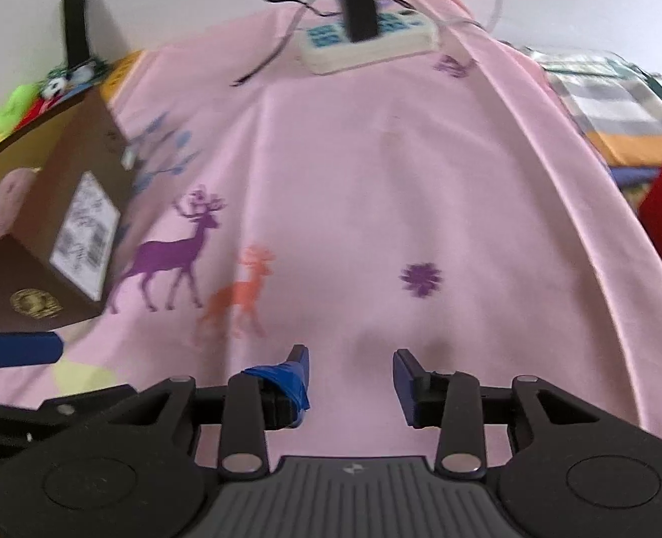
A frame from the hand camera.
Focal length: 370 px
How far away from the viewer does the spot at <177, 410> sit? Tell me briefly. I'd estimate 7.3cm.
how far away is the spot at <273, 107> from the camera in this shot
Tell me briefly. About 37.1cm from the camera.
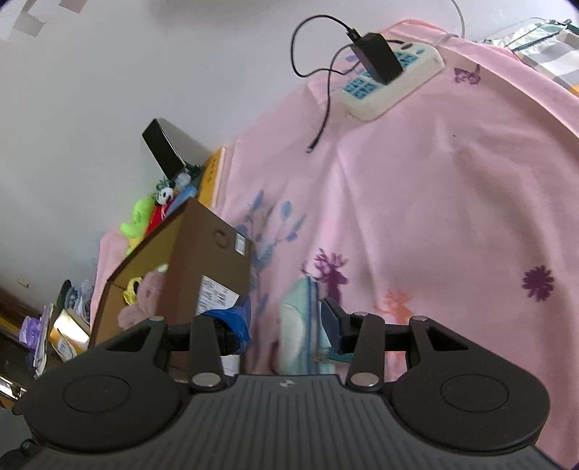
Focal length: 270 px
How far away from the viewer does the spot at <499, 293> sit? Tell me briefly. I'd estimate 14.4cm.
how far away is the spot at <298, 157> from the camera in this shot
Tell me briefly. About 41.2cm from the camera.
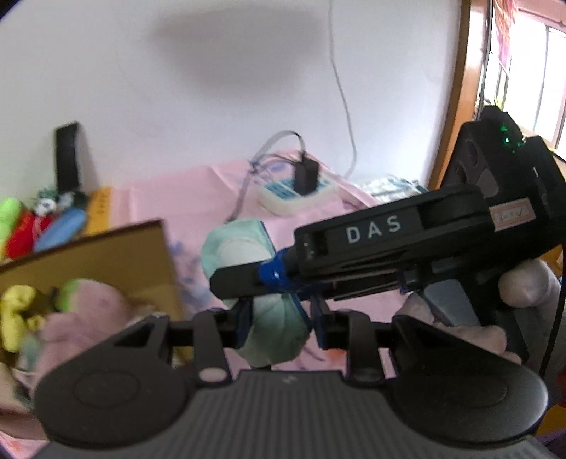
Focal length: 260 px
How far away from the viewer does the spot at <194, 255> sit? Tell me briefly. I'd estimate 40.6cm.
how far away is the spot at <475, 115> from the camera in this shot
Tell me briefly. About 128.7cm from the camera.
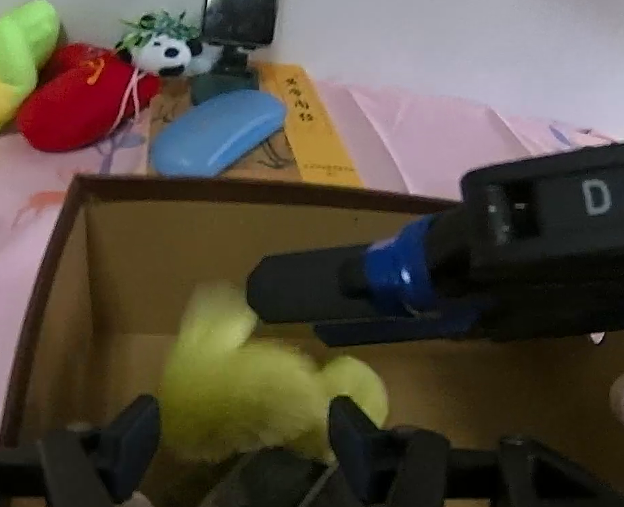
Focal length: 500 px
How far away from the viewer does the spot at <337, 203> sit? Tell me briefly. I'd estimate 23.7cm.
how far away is the spot at <314, 193> from the camera in this shot
Tell me briefly. About 23.1cm from the camera.
